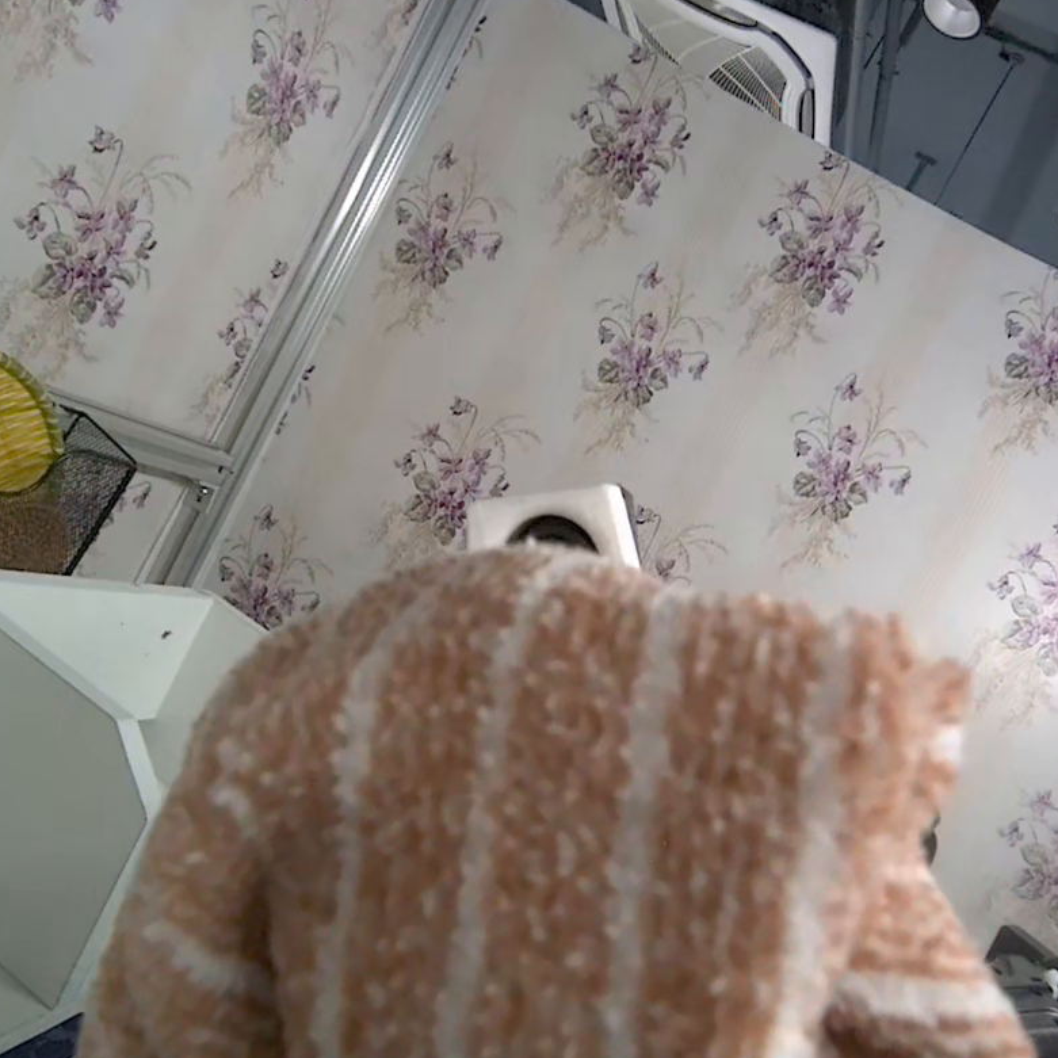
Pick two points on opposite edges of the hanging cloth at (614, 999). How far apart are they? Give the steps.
Physical size ≈ 8.9 cm
Endpoints: (90, 999), (1005, 999)
Apparent size = 1005 − 90 = 915 px
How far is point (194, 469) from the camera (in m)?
0.880
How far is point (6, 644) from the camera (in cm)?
37.2
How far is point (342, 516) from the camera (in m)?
0.926
